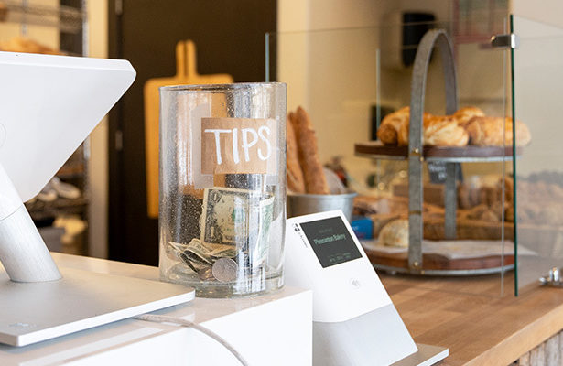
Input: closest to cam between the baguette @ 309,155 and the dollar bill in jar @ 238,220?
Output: The dollar bill in jar, by the look of it.
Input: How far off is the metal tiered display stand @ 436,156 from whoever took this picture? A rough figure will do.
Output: That's 2.3 m.
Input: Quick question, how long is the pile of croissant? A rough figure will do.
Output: Maybe 0.3 m.
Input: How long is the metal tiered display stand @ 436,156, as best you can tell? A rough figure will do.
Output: Roughly 0.5 m at its longest.
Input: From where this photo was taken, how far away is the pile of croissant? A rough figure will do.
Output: It's about 2.3 m away.
